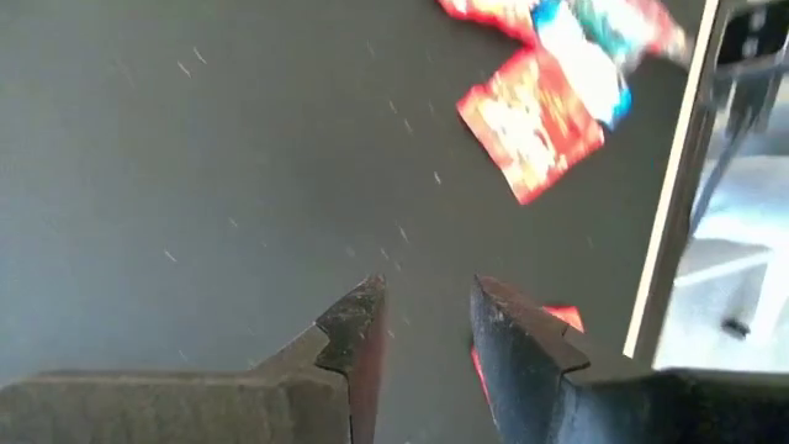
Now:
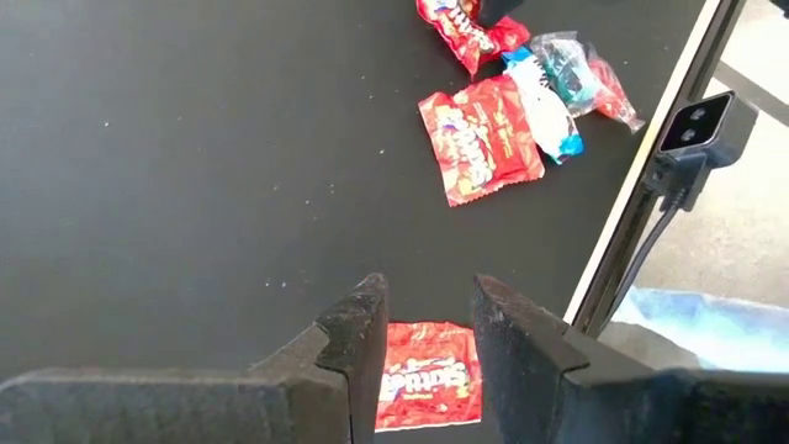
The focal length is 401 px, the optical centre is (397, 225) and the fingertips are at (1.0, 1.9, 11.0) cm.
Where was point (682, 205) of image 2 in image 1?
[752, 127]
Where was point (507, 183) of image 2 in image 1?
[570, 161]
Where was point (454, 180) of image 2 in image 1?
[518, 177]
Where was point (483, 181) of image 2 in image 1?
[547, 168]
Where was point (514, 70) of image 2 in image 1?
[545, 33]
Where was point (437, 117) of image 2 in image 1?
[482, 117]
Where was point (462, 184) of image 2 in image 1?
[528, 178]
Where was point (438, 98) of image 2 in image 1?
[475, 93]
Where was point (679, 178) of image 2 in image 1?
[744, 96]
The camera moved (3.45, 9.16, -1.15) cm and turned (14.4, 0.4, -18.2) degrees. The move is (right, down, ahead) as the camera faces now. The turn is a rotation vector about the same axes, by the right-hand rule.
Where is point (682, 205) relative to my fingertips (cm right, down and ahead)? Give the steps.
In image 1: (752, 127)
Lens distortion: small
With the camera's turn undone = (752, 127) rotated by (-14.4, -0.4, 18.2) degrees = (746, 343)
Disparity in y = 343 - 205 = 138 px
Pixels from centre = 343 - 225 = 118 px
Depth = (focal length · move down - pixels from centre · move ahead) / disparity = (401 · 9.16 - 118 · (-1.15)) / 138 = (3673.16 - (-135.7)) / 138 = 3808.86 / 138 = 27.6 cm
Right of the camera ≈ 19.9 cm
Down from the camera ≈ -1.4 cm
From the fingertips = (right, down, depth) - fingertips = (19.9, -1.4, 27.6) - (1.0, 1.9, 11.0) = (18.9, -3.3, 16.6) cm
Would closing now pinch that exact spot? no
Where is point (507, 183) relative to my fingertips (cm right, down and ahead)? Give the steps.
In image 1: (570, 161)
Lens distortion: small
With the camera's turn undone = (570, 161) rotated by (-14.4, -0.4, 18.2) degrees = (564, 318)
Disparity in y = 318 - 183 = 135 px
Pixels from centre = 318 - 225 = 93 px
Depth = (focal length · move down - pixels from centre · move ahead) / disparity = (401 · 9.16 - 93 · (-1.15)) / 135 = (3673.16 - (-106.95)) / 135 = 3780.11 / 135 = 28.0 cm
Right of the camera = (x - centre x) · depth / focal length = (507 - 397) · 28.0 / 401 = 7.7 cm
Down from the camera = (y - centre y) · depth / focal length = (183 - 225) · 28.0 / 401 = -2.9 cm
From the fingertips = (right, down, depth) - fingertips = (7.7, -2.9, 28.0) - (1.0, 1.9, 11.0) = (6.7, -4.8, 17.0) cm
Would closing now pinch that exact spot? no
